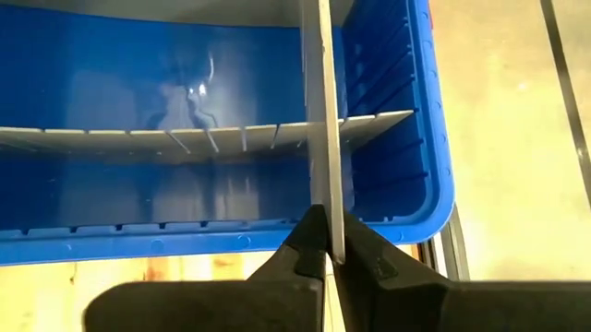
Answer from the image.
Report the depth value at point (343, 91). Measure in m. It's about 0.459 m away.
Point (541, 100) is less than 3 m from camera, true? yes
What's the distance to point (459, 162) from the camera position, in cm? It's roughly 141.3 cm from the lens.
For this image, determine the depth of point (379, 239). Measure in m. I'd estimate 0.076 m.
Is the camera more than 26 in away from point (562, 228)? yes
